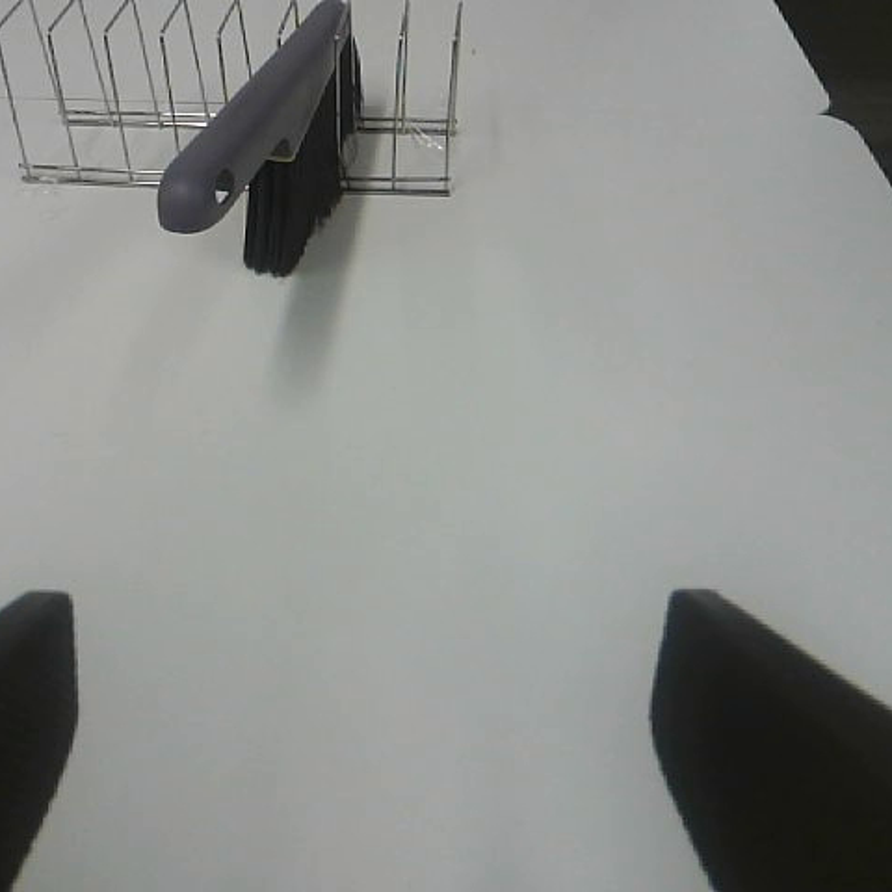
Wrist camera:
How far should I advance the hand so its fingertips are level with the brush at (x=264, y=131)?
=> 0.391 m more.
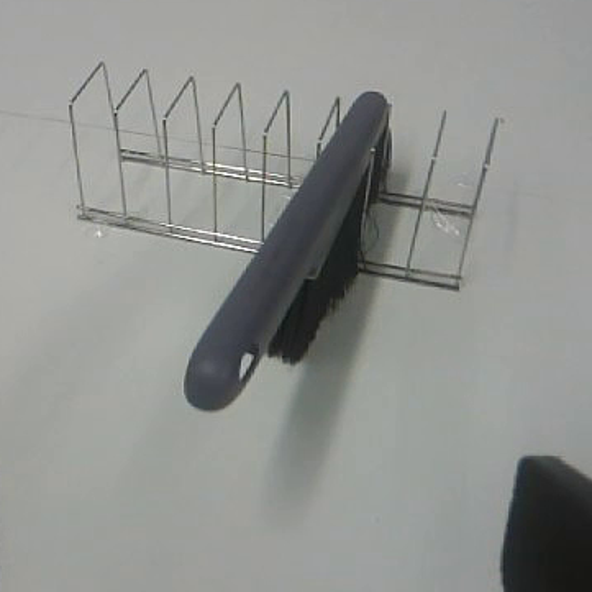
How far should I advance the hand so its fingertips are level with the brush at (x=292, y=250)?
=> 0.329 m more.
